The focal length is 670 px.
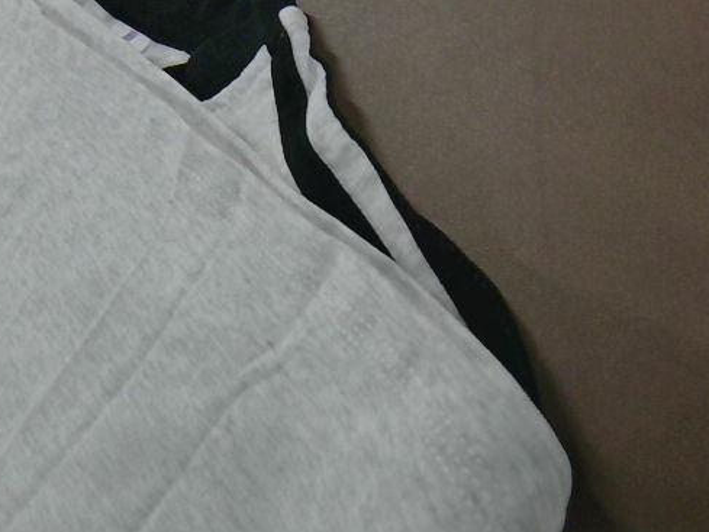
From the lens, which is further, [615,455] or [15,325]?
[15,325]

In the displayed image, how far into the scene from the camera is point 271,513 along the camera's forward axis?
18.7 cm

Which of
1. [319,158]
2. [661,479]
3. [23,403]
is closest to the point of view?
[661,479]

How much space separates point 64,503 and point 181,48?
0.170 m

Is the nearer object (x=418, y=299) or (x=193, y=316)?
(x=418, y=299)

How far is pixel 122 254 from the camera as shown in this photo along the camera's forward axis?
0.788ft

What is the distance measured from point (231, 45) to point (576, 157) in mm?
128

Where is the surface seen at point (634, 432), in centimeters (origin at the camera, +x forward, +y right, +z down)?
(15.3, 6.3, 3.8)

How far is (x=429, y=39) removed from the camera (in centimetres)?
20.6

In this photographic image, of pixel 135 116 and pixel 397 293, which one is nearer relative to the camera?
pixel 397 293

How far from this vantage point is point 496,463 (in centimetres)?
15.3

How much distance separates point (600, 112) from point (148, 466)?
169 mm

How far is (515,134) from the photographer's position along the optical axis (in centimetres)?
18.5

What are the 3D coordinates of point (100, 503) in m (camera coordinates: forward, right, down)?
(0.215, -0.083, 0.078)

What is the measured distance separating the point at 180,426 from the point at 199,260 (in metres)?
0.055

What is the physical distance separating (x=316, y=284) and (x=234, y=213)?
43mm

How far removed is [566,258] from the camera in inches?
6.69

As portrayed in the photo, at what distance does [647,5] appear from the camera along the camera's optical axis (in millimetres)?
178

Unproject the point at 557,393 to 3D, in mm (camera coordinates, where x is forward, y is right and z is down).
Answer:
(162, 49, 31)

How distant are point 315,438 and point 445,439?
42 millimetres

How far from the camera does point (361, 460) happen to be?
176mm

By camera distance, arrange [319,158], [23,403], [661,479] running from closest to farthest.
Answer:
[661,479], [319,158], [23,403]

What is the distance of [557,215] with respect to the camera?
174mm
